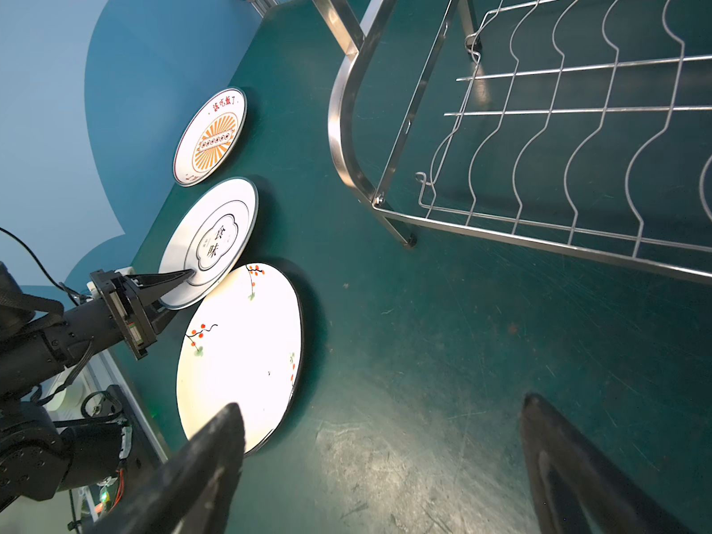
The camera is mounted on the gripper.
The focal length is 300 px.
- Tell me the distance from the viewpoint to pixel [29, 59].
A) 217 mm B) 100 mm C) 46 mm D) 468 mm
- D
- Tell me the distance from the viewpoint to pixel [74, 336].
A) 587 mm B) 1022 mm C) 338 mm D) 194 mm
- C
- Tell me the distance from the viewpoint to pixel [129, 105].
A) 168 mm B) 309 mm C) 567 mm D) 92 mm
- C
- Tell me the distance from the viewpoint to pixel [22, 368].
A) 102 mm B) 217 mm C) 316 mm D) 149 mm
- C
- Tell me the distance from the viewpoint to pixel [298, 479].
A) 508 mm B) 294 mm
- B
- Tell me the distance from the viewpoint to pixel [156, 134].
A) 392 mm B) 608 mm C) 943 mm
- B
